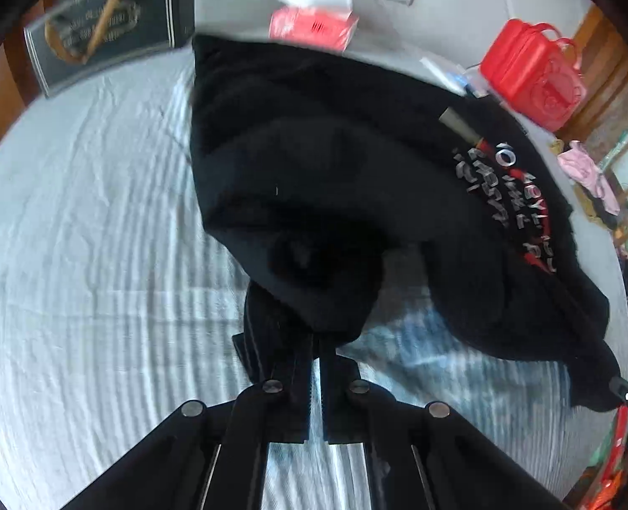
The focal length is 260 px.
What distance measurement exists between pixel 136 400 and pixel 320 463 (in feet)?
0.34

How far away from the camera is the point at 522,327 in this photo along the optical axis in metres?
0.12

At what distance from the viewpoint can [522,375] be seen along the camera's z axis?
0.14 meters

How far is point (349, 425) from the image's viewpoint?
0.07 meters

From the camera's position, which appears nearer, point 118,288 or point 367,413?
point 367,413

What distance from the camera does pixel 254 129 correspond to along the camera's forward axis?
14.9 centimetres

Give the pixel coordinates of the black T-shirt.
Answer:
[335, 163]

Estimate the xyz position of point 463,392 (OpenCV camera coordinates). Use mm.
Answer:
(96, 86, 127)

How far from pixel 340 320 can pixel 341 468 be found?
0.08m

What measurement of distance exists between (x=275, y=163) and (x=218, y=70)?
151 millimetres

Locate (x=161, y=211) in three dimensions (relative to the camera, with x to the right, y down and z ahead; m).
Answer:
(-0.096, -0.029, 0.141)

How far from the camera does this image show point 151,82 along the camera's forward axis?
0.20m

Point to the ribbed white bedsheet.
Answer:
(83, 221)

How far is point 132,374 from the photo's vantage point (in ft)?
0.33

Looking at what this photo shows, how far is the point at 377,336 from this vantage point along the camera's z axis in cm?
13.2

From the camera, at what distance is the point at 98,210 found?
0.13 m

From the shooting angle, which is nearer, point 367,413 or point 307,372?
point 367,413

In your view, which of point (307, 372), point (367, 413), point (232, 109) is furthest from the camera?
point (232, 109)
